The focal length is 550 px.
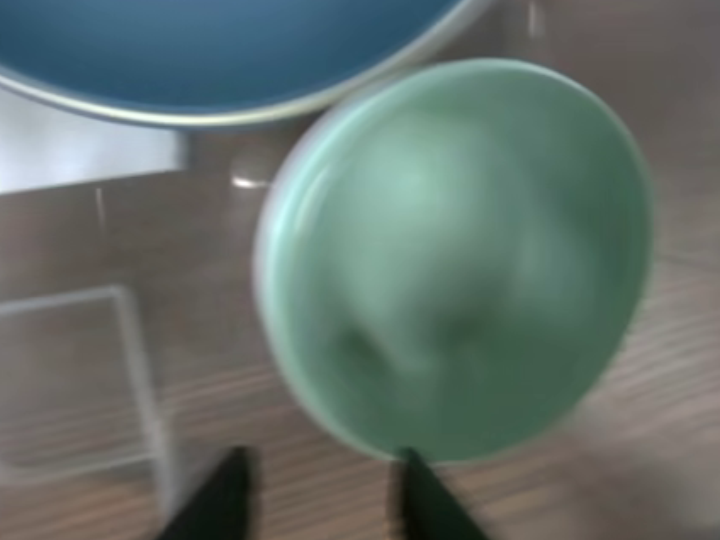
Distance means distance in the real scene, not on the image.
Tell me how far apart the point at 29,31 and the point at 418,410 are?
0.17 meters

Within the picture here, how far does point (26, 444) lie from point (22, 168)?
0.11 meters

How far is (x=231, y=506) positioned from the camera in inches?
2.80

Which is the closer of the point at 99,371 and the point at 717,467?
the point at 99,371

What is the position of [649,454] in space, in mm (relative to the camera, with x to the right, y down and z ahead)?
(162, 103, 315)

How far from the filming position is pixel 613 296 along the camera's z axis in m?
0.19

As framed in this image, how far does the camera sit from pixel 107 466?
0.22m

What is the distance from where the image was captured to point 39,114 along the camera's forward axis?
7.03 inches

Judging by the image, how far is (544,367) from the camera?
203 millimetres

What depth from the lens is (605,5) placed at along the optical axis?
22.9 cm

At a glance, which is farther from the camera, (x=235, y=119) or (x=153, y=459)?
(x=153, y=459)

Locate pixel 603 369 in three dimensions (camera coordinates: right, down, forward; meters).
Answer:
(0.083, 0.034, 0.193)

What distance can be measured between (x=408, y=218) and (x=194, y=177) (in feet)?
0.26

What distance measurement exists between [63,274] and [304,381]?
105 mm

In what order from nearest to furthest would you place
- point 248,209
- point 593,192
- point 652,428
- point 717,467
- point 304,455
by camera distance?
point 593,192, point 248,209, point 304,455, point 652,428, point 717,467

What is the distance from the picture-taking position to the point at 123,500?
9.01 inches

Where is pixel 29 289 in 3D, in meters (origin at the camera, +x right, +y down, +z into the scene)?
(-0.121, 0.007, 0.194)

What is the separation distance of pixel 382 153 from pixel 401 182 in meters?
0.01

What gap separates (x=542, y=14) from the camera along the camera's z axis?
0.730 ft

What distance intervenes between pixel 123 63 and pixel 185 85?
0.78 inches

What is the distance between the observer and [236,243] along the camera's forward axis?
8.34 inches

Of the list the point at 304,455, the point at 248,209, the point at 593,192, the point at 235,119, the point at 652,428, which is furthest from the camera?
the point at 652,428

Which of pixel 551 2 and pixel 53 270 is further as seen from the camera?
pixel 551 2
